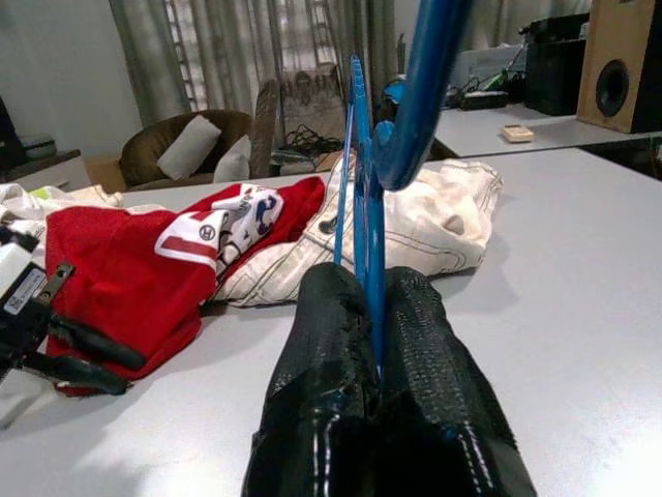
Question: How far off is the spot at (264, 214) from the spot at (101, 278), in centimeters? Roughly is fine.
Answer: They're about 16 cm apart.

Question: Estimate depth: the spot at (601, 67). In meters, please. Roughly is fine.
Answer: Roughly 0.92 m.

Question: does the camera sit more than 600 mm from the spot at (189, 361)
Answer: No.

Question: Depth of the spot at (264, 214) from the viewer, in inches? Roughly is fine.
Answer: It's 17 in away.

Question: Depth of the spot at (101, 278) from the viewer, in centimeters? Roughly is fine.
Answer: Its depth is about 37 cm.

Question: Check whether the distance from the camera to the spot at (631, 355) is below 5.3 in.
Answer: No.

